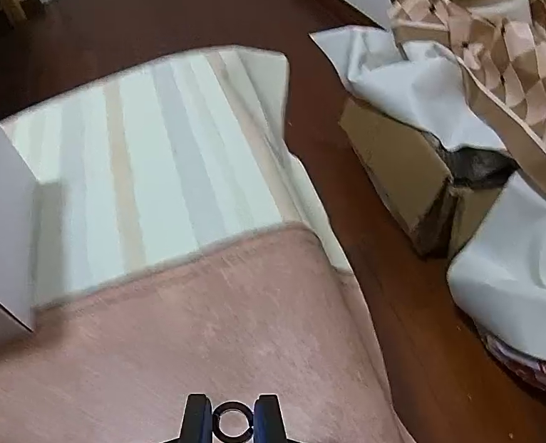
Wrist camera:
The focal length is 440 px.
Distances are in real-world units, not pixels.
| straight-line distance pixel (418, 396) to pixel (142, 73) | 53.8 centimeters. |
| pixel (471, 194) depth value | 54.7 centimeters. |
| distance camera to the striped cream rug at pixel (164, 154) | 26.7 centimeters. |
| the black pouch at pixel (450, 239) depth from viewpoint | Black pouch not found. |
